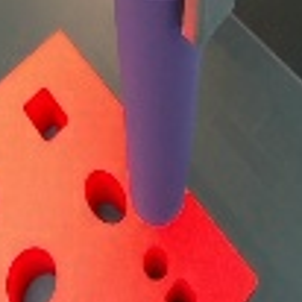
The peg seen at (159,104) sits 178 millimetres from the camera.
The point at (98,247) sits 334 millimetres from the camera.
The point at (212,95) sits 433 millimetres from the camera.
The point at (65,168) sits 353 millimetres from the camera.
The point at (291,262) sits 383 millimetres from the camera.
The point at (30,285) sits 358 millimetres from the camera.
